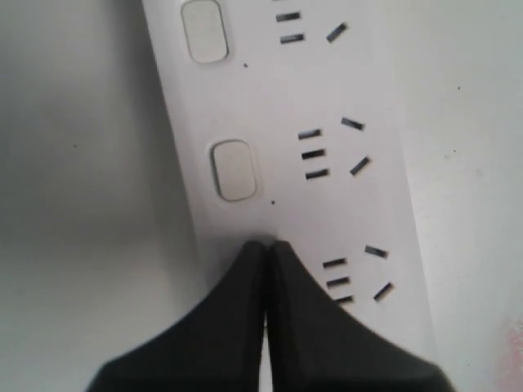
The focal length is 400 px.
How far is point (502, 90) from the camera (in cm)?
14.5
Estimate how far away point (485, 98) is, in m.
0.145
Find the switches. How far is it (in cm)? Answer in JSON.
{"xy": [233, 171], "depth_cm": 11.5}
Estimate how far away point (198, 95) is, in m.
0.112
